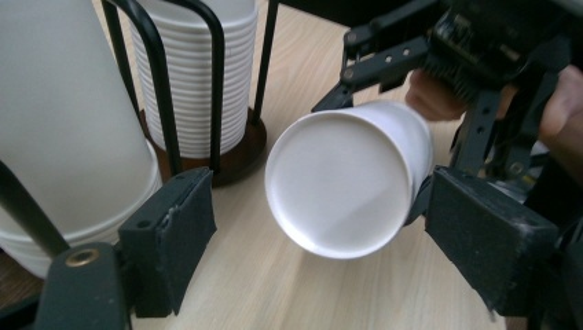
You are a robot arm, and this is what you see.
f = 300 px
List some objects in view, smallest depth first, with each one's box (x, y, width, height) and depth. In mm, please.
- stack of white cups: [0, 0, 161, 278], 101 mm
- stack of white cups: [132, 0, 125, 158], 156 mm

